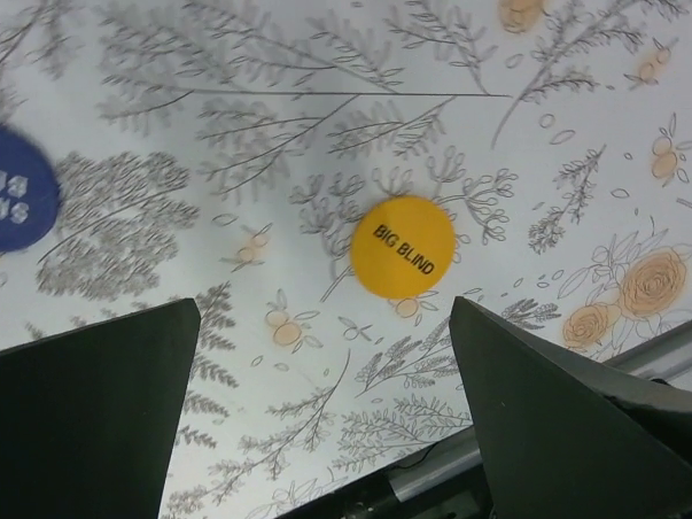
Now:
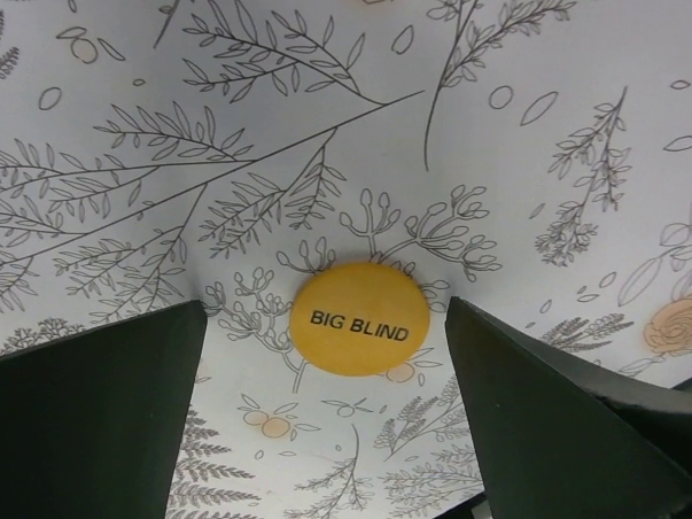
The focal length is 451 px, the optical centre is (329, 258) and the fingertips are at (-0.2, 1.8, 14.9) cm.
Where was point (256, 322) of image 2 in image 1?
[328, 222]
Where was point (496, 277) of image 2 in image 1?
[498, 246]
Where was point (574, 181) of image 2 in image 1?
[563, 194]
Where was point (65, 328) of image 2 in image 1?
[170, 168]
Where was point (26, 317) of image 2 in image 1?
[143, 143]
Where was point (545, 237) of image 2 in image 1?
[536, 227]
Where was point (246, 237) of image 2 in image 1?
[361, 147]
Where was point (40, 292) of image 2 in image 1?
[173, 125]
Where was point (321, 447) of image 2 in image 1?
[313, 367]
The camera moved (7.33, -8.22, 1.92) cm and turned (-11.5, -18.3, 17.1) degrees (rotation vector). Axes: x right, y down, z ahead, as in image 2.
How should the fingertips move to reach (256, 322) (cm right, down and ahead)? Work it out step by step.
Same point in image 1: (328, 222)
Lens distortion: small
Without the rotation = (328, 222) rotated by (11.5, 18.3, -17.1) degrees = (452, 104)
Parallax in y = 104 - 322 = -218 px
Pixels from centre = 104 - 258 = -154 px
Depth = (focal length · move down - pixels from centre · move ahead) / parallax = (451 · (-8.22) - (-154) · 1.92) / (-218) = (-3707.22 - (-295.68)) / (-218) = -3411.54 / (-218) = 15.6 cm
Right of the camera = (x - centre x) · depth / focal length = (256 - 329) · 15.6 / 451 = -2.5 cm
Down from the camera = (y - centre y) · depth / focal length = (322 - 258) · 15.6 / 451 = 2.2 cm
Offset = (right, down, depth) - fingertips = (-2.5, 2.2, 15.6) - (-0.2, 1.8, 14.9) = (-2.3, 0.4, 0.7) cm
Between the fingers? maybe
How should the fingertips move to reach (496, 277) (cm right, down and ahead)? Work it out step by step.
Same point in image 1: (498, 246)
Lens distortion: small
Without the rotation = (498, 246) rotated by (11.5, 18.3, -17.1) degrees = (672, 55)
Parallax in y = 55 - 277 = -222 px
Pixels from centre = 55 - 258 = -203 px
Depth = (focal length · move down - pixels from centre · move ahead) / parallax = (451 · (-8.22) - (-203) · 1.92) / (-222) = (-3707.22 - (-389.76)) / (-222) = -3317.46 / (-222) = 14.9 cm
Right of the camera = (x - centre x) · depth / focal length = (496 - 329) · 14.9 / 451 = 5.5 cm
Down from the camera = (y - centre y) · depth / focal length = (277 - 258) · 14.9 / 451 = 0.6 cm
Offset = (right, down, depth) - fingertips = (5.5, 0.6, 14.9) - (-0.2, 1.8, 14.9) = (5.7, -1.2, 0.0) cm
Between the fingers? no
